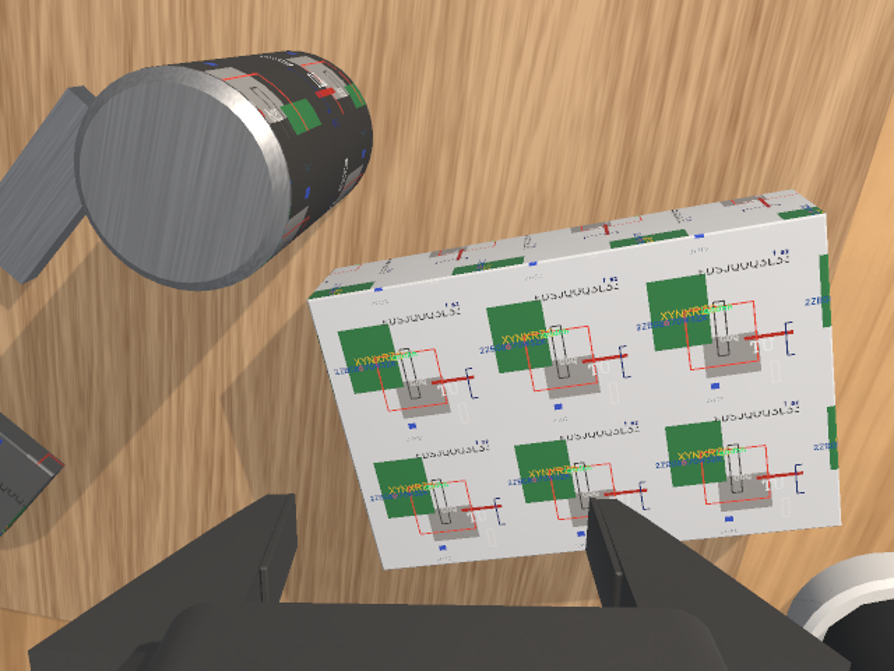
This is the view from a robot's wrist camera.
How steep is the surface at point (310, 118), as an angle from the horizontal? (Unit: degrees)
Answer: 90 degrees.
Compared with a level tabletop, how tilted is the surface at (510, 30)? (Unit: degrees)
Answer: 0 degrees.
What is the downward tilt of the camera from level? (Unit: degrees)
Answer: 67 degrees.
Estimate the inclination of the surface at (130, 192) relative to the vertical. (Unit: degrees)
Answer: 90 degrees.
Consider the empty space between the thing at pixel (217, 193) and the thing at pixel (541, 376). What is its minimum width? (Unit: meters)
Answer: 0.028 metres.
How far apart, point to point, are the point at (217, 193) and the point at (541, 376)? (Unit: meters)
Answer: 0.150 metres.
